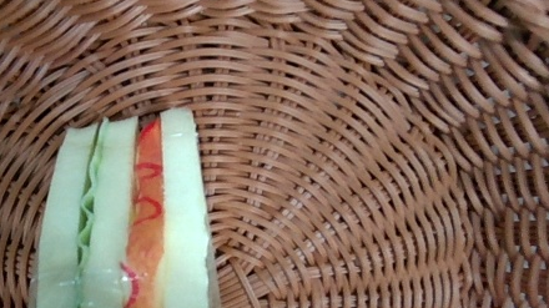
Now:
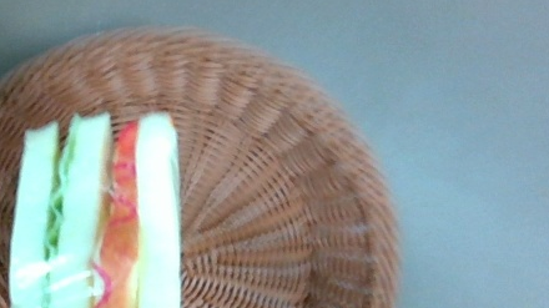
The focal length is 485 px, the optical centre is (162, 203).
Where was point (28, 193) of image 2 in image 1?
moved
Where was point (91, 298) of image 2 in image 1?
moved
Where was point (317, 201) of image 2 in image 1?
[496, 257]
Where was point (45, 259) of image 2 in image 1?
moved
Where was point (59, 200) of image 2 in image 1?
moved
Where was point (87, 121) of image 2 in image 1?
moved
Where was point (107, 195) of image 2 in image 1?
moved
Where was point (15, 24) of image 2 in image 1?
out of view
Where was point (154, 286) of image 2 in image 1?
moved
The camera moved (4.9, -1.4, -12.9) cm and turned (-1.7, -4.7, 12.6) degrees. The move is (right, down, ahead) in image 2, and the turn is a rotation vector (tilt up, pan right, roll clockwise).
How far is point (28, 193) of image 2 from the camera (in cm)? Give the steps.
Same point in image 1: it moved, so can't triangulate
Depth by eye ≈ 13.1 cm
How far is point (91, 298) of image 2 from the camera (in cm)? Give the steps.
Same point in image 1: it moved, so can't triangulate
Depth by eye ≈ 11.7 cm
